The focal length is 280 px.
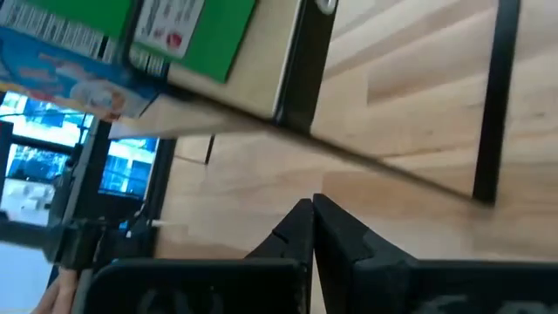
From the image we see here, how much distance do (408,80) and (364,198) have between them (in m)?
0.096

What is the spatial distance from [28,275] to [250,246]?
3.165m

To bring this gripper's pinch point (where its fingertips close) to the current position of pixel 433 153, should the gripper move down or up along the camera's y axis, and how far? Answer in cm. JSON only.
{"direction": "up", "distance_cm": 2.2}

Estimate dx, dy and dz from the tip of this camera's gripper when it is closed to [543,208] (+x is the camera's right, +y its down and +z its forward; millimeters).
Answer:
(117, 7, 28)

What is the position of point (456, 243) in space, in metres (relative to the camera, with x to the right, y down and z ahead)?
(0.101, 0.050, 0.163)

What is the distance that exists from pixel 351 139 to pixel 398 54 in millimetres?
77

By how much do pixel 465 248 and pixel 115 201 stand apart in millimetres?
1015

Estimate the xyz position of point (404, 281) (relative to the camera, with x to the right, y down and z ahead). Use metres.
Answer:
(0.017, 0.017, 0.039)

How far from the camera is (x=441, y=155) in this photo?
0.595 feet

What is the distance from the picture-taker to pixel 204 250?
0.406 m

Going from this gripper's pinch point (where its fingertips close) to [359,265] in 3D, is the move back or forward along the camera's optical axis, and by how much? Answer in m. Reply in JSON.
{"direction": "back", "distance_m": 0.052}

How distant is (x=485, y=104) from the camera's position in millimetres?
169

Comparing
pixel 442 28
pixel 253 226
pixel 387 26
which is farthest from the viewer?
pixel 253 226

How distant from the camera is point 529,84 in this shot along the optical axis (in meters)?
0.154

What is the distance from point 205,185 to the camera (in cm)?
46.0

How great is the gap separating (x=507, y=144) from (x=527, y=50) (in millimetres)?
55

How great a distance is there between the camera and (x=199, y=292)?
36 millimetres

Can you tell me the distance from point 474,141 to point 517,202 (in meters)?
0.041

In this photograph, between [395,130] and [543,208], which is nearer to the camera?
[543,208]

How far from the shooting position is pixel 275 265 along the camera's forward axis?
0.036 metres

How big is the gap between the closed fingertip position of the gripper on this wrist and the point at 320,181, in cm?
15.3

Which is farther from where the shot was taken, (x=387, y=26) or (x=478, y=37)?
(x=387, y=26)

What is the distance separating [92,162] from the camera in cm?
90.9

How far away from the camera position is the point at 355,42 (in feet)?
0.884

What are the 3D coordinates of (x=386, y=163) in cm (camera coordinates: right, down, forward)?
(7.7, 0.4, 21.2)

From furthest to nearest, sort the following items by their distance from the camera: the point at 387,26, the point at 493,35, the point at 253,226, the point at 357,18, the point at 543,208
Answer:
1. the point at 253,226
2. the point at 357,18
3. the point at 387,26
4. the point at 493,35
5. the point at 543,208

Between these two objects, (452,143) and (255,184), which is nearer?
(452,143)
